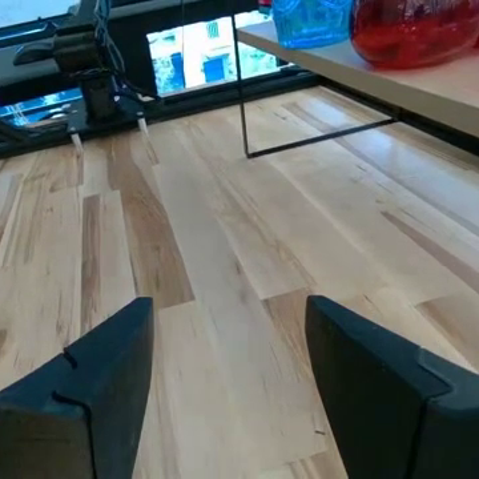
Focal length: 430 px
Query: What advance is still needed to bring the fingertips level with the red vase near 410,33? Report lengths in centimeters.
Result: Approx. 14.1 cm.
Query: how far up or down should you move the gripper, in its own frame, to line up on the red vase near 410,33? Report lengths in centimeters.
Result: The gripper's vertical error to the red vase near 410,33, expressed in its own frame, is 7.7 cm up.
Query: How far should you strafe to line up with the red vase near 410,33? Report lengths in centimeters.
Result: Roughly 9.8 cm to the right for the red vase near 410,33.
